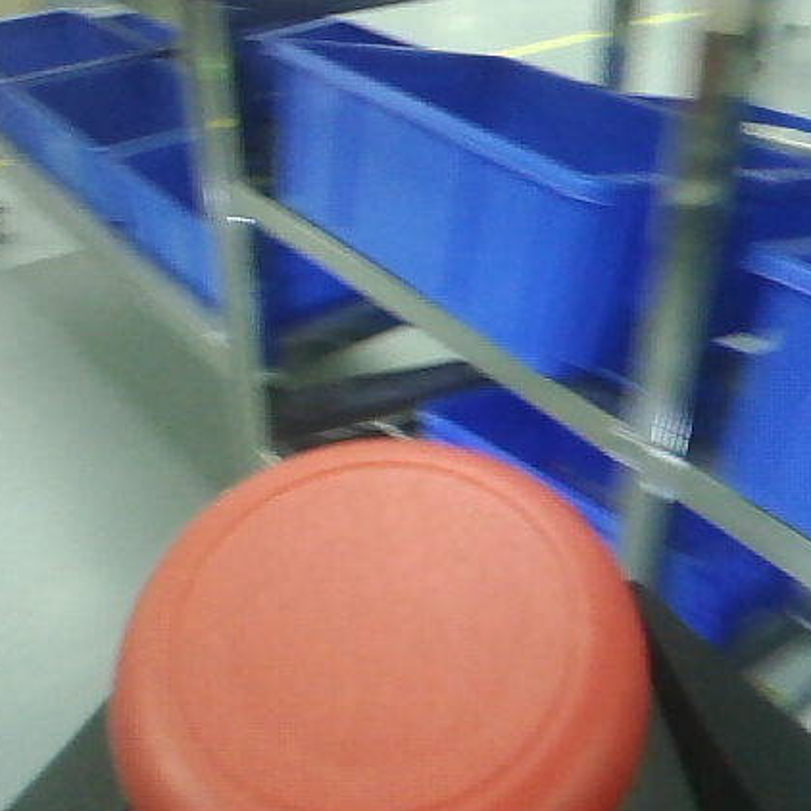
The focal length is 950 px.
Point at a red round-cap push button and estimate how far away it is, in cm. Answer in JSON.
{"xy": [379, 669], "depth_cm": 7.8}
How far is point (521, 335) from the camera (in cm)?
80.6
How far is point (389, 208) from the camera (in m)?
0.920
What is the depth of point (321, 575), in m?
0.085
